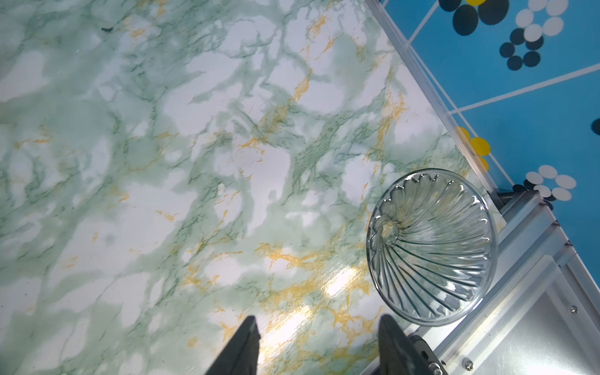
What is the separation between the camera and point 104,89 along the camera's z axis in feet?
0.786

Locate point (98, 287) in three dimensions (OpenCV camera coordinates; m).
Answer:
(-0.173, 0.082, 0.229)

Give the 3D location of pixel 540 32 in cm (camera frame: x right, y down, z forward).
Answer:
(21.4, -13.0, 20.2)

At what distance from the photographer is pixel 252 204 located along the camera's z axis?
0.247m

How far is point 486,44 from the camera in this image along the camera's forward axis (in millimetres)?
244

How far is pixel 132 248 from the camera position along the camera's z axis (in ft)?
0.766

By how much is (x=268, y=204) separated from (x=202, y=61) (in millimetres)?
148

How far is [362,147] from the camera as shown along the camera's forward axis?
263 mm

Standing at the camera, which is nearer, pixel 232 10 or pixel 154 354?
pixel 154 354

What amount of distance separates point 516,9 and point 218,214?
1.069ft

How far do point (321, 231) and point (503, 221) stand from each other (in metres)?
0.219

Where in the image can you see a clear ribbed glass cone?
(433,246)

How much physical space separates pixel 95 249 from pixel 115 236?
0.018 metres

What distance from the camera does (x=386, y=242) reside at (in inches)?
10.11

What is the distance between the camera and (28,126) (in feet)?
0.760

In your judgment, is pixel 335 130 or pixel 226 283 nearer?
pixel 226 283

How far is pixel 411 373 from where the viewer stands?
0.062m
